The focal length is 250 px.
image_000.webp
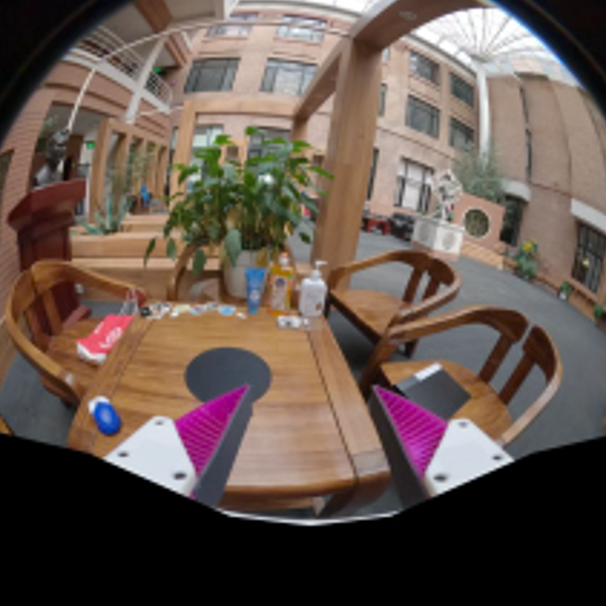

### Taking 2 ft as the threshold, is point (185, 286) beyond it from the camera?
Yep.

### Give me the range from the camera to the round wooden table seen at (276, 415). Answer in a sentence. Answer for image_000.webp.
That's 1.6 ft.

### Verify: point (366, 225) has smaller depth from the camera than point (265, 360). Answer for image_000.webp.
Nope.

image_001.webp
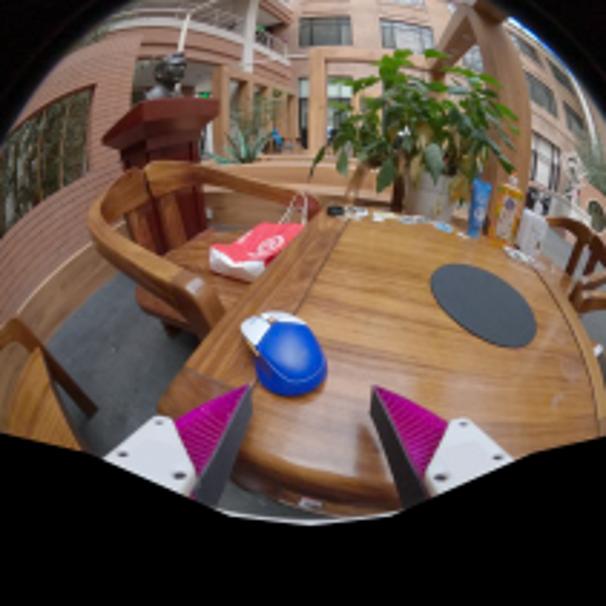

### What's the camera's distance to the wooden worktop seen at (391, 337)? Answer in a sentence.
The camera is 0.9 ft from the wooden worktop seen at (391, 337).

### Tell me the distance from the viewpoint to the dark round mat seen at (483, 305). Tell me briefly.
1.0 ft.

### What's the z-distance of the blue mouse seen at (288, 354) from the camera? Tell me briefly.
Maybe 0.7 ft.

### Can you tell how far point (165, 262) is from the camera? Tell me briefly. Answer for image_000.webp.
5.9 ft, roughly.

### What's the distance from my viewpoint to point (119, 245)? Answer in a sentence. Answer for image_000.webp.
It's 6.3 ft away.

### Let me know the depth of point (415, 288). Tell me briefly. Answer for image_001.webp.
Close to 1.2 ft.

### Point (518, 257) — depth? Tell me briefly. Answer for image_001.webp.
Somewhere near 1.5 ft.

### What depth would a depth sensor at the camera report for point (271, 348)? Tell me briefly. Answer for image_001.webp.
0.7 ft or so.

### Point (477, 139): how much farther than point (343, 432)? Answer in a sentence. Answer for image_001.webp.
It's 1.3 ft deeper.

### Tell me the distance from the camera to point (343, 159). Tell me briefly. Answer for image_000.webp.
5.4 ft or so.

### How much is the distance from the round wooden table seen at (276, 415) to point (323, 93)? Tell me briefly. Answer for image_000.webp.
Roughly 12.2 ft.

